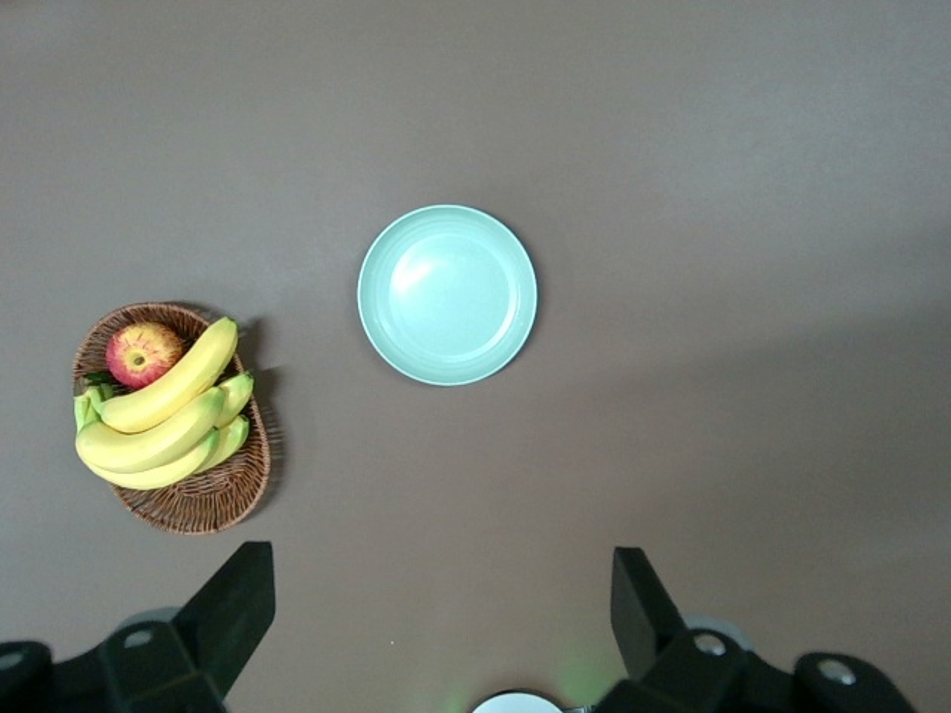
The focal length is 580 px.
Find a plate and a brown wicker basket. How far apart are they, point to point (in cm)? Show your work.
Plate: at (448, 290), depth ≈ 65.7 cm
Brown wicker basket: at (216, 498), depth ≈ 69.8 cm
Gap across the image ≈ 37.8 cm
Depth gap = 69.8 − 65.7 = 4.1 cm
Distance = √(gap across the image² + depth gap²) = √(37.8² + 4.1²) = 38.0 cm
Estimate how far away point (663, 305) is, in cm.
65.7
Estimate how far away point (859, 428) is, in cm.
67.5
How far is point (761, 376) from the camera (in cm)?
66.8
